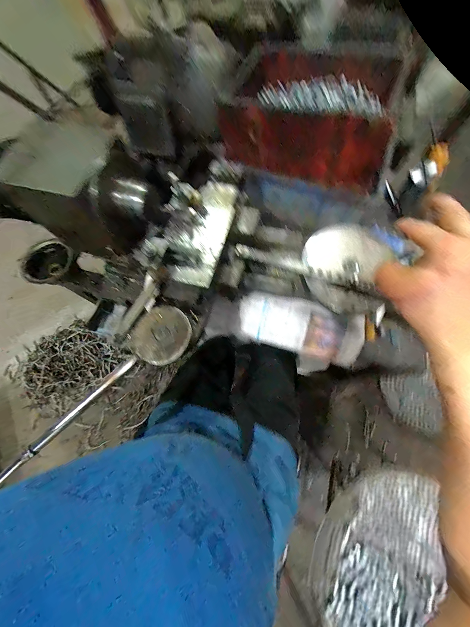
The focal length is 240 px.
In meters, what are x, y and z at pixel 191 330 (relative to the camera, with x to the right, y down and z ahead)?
(-0.075, 0.028, 0.421)

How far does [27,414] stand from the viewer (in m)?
1.273

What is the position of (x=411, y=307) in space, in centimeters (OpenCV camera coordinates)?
(14.9, -0.6, 19.6)

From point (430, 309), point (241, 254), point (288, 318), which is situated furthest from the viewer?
point (288, 318)

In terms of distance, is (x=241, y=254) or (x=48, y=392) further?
(x=48, y=392)

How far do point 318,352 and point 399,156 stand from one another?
79.7 cm

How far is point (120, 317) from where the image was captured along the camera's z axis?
718 millimetres

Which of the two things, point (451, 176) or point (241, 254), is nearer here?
point (241, 254)

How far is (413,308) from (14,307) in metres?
1.571

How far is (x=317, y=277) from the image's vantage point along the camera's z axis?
461 millimetres

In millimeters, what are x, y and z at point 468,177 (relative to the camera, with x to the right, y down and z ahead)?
(1162, -676, 1116)

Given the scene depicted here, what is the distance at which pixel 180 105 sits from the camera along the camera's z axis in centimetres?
55.4

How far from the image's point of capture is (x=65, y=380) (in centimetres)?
127.9

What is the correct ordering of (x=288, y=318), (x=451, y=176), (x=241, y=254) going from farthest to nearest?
1. (x=451, y=176)
2. (x=288, y=318)
3. (x=241, y=254)

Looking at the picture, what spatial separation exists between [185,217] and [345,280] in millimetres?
327

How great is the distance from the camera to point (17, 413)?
1.273m

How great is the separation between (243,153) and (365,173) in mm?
286

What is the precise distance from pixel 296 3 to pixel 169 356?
121.2 centimetres

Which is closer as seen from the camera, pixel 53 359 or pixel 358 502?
pixel 358 502

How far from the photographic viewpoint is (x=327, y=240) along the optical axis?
0.459 metres

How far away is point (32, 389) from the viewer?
1.287m

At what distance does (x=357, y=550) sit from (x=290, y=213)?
0.800 m

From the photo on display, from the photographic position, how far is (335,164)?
487 millimetres
